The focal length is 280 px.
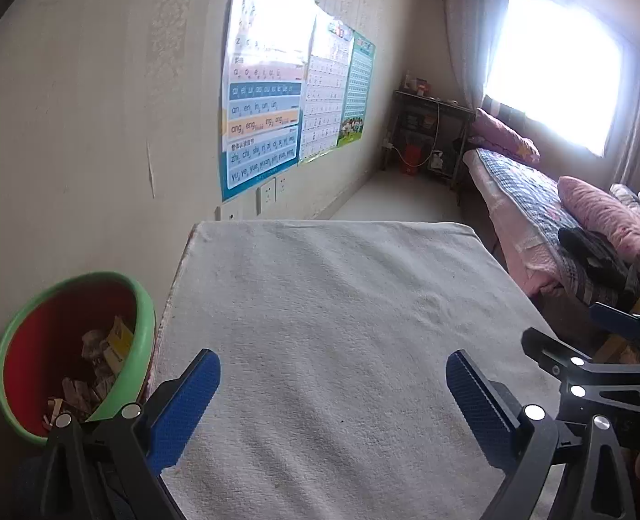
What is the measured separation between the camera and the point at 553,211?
29.03 inches

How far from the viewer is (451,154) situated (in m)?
2.15

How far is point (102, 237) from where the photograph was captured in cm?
36.2

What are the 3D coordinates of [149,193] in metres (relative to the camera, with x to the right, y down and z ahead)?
(-0.313, -0.125, 0.436)

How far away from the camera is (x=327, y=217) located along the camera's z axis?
4.675 ft

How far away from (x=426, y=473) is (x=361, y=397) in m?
0.10

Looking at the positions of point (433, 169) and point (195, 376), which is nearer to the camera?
point (195, 376)

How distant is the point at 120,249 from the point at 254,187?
1.420 feet

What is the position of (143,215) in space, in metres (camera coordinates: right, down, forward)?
(-0.326, -0.086, 0.441)

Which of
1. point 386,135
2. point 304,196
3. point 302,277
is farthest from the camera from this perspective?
point 386,135

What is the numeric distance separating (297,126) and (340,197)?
72.2cm

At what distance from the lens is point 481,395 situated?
71 millimetres

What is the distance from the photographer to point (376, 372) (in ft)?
0.85

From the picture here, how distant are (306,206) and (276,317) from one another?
89.1 cm

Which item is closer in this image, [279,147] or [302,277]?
[302,277]

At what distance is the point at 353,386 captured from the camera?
24.6 cm

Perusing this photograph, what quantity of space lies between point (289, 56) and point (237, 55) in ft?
0.75

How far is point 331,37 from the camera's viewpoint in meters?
0.79

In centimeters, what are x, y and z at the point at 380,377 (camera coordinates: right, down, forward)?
(5.9, 11.6, 25.6)

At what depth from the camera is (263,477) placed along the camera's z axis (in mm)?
166

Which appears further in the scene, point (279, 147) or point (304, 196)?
point (304, 196)

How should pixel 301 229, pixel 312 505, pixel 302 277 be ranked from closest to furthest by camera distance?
1. pixel 312 505
2. pixel 302 277
3. pixel 301 229

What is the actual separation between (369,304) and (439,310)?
0.10 metres
